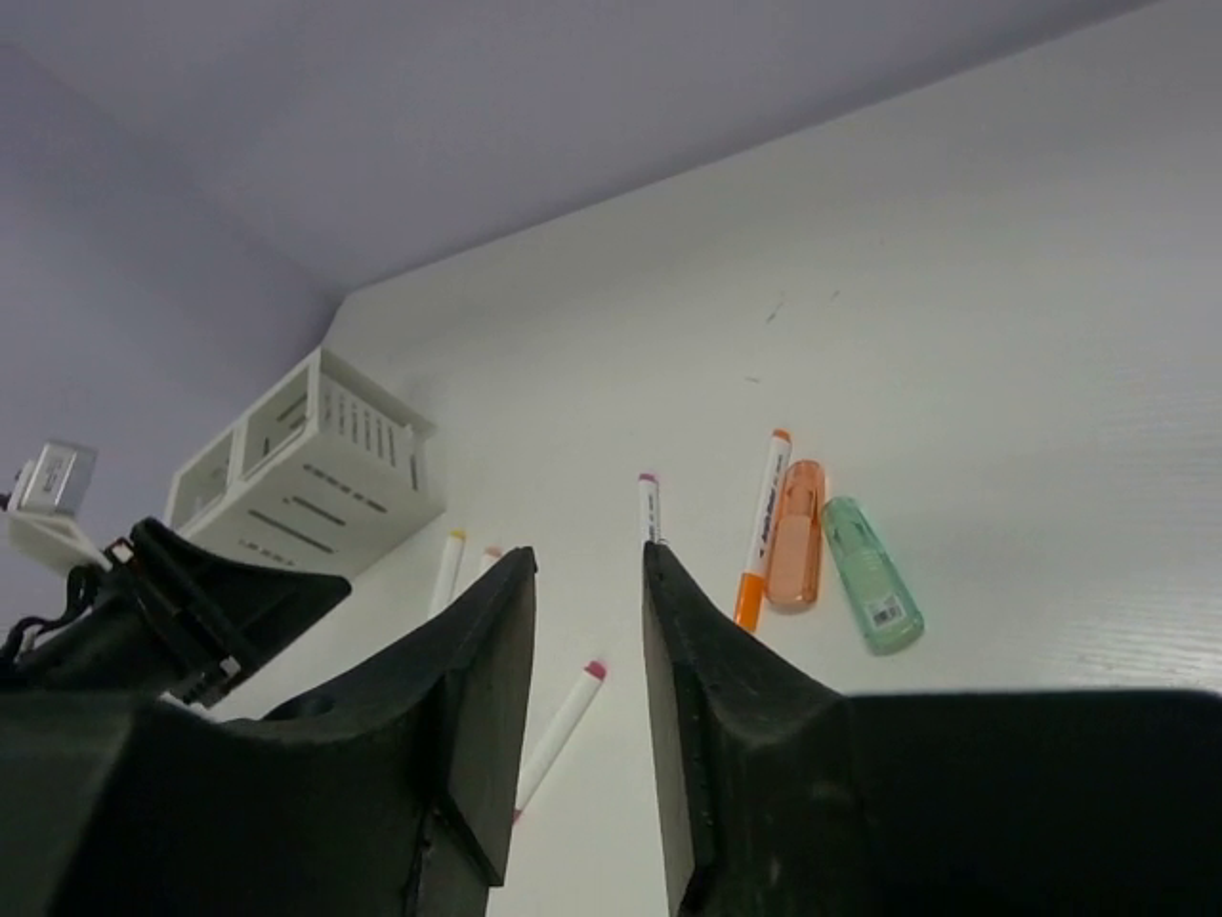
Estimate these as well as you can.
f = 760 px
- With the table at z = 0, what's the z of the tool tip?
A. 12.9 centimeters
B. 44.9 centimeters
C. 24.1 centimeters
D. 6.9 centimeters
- C. 24.1 centimeters
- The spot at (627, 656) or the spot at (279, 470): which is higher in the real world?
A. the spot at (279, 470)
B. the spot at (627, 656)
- A. the spot at (279, 470)
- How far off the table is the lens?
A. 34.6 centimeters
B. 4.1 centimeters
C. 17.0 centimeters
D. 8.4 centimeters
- A. 34.6 centimeters
